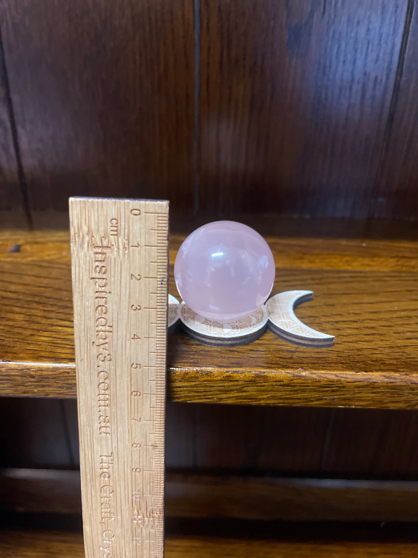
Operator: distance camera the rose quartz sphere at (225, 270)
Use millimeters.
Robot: Close to 172 millimeters.
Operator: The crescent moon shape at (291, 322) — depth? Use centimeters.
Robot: I'd say 18.8 centimeters.
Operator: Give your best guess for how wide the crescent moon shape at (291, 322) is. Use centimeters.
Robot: The crescent moon shape at (291, 322): about 2.5 centimeters.
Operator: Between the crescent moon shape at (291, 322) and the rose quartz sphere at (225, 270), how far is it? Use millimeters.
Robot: Around 35 millimeters, point to point.
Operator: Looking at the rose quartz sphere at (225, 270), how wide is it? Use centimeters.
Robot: About 3.4 centimeters across.
